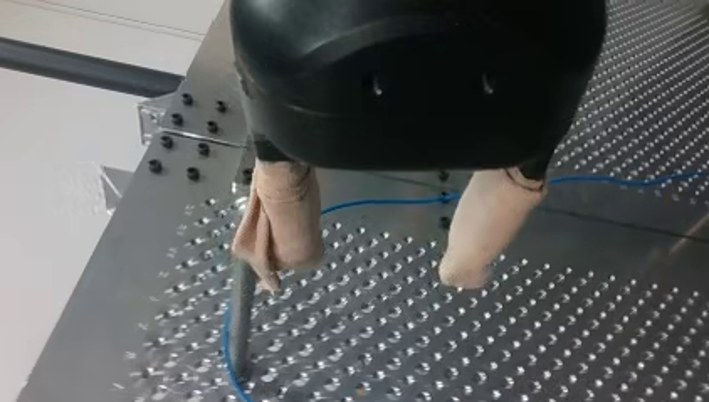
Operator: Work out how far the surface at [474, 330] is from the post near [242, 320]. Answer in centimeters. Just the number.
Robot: 18.4
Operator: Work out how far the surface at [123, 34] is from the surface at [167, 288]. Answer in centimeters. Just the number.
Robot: 152.6
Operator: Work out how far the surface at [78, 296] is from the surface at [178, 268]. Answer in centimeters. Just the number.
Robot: 6.3
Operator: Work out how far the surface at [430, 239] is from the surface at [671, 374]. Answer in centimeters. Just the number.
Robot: 20.5
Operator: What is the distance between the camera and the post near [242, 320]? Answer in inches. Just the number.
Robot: 10.3
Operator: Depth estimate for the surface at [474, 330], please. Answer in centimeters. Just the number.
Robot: 37.0
